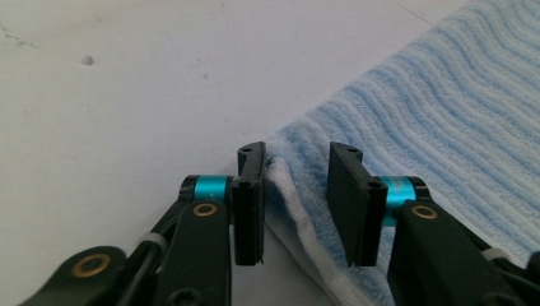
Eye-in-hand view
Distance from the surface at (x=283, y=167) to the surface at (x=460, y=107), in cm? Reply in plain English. About 9.6 cm apart.
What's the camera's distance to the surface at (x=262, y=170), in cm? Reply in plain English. 8.7 cm or so.
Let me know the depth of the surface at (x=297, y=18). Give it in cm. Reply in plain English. 17.4 cm.
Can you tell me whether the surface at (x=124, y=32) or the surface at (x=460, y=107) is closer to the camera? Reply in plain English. The surface at (x=460, y=107), by the look of it.
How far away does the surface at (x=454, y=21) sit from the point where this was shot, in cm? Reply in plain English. The camera is 15.9 cm from the surface at (x=454, y=21).
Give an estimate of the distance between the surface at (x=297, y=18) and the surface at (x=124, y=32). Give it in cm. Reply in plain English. Approximately 10.2 cm.
